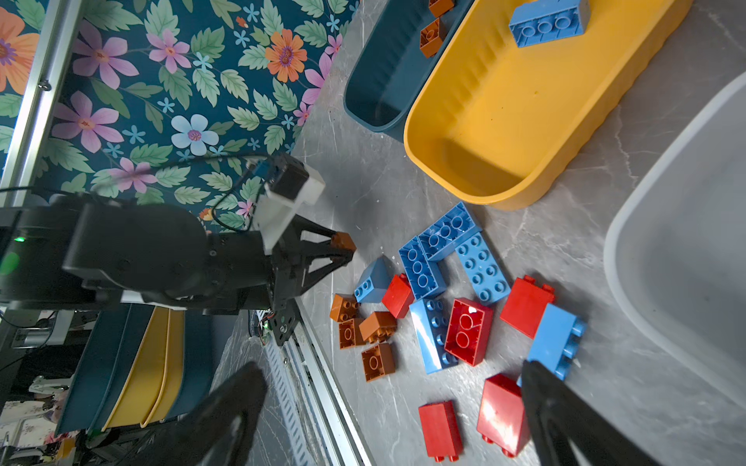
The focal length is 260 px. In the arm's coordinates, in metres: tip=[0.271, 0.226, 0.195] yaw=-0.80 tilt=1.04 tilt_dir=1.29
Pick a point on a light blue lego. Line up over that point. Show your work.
Light blue lego: pixel (488, 280)
Spot straight below the gripper: (526, 356)
Error right in the picture ≈ -0.019 m
Error up in the picture ≈ 0.062 m
Picture right, in the arm's axes = (cos(yaw), sin(yaw)) = (cos(-0.80), sin(-0.80)) = (0.697, -0.717)
Picture up, in the arm's axes = (-sin(yaw), cos(yaw)) = (0.717, 0.697)
Move = error right · picture right + error up · picture up = -0.019 · (0.697, -0.717) + 0.062 · (0.717, 0.697) = (0.031, 0.057) m
New position = tip + move = (0.271, 0.226) + (0.031, 0.057) = (0.302, 0.283) m
Distance to move = √(0.031² + 0.057²) = 0.065 m
Lined up to begin with (within 0.02 m)? 0.065 ≥ 0.02, so no
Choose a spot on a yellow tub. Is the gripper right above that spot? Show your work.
Yellow tub: pixel (509, 109)
Spot straight below the gripper: (526, 356)
Error right in the picture ≈ 0.028 m (as if seen from straight overhead; perspective puts the point's pixel left of the landing spot)
Error up in the picture ≈ 0.228 m
Picture right, in the arm's axes = (cos(yaw), sin(yaw)) = (cos(-0.80), sin(-0.80)) = (0.697, -0.717)
Picture up, in the arm's axes = (-sin(yaw), cos(yaw)) = (0.717, 0.697)
Move = error right · picture right + error up · picture up = 0.028 · (0.697, -0.717) + 0.228 · (0.717, 0.697) = (0.183, 0.139) m
New position = tip + move = (0.271, 0.226) + (0.183, 0.139) = (0.454, 0.365) m
Distance to move = √(0.183² + 0.139²) = 0.230 m
Lined up (within 0.02 m)? 0.230 ≥ 0.02, so no
